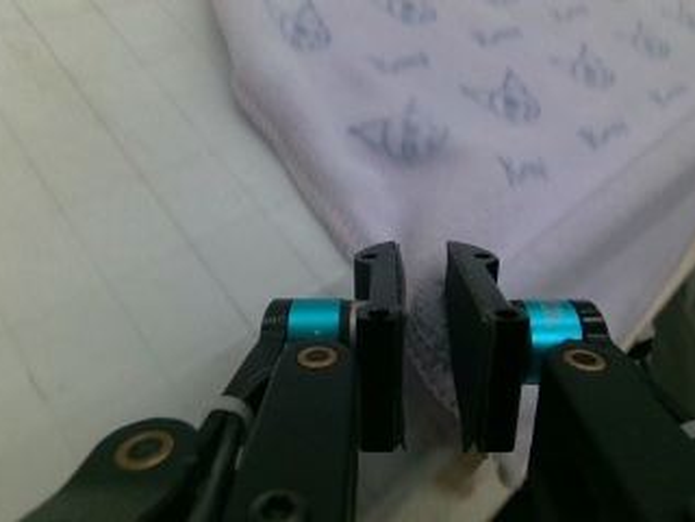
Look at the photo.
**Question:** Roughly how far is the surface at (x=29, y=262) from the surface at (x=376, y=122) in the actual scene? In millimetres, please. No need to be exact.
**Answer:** Around 96 millimeters

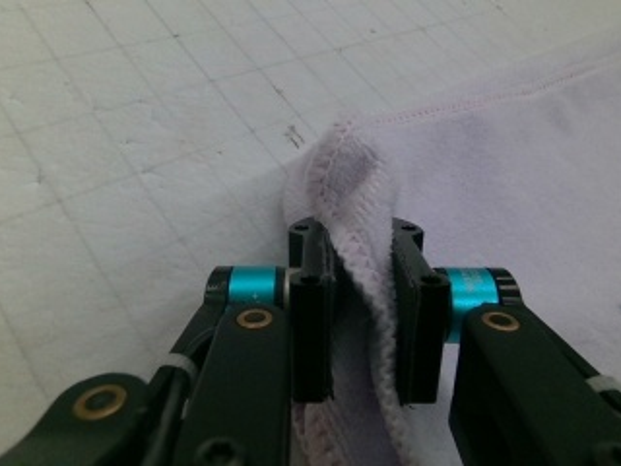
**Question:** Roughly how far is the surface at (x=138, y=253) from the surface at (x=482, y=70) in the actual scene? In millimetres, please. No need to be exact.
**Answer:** Around 181 millimeters

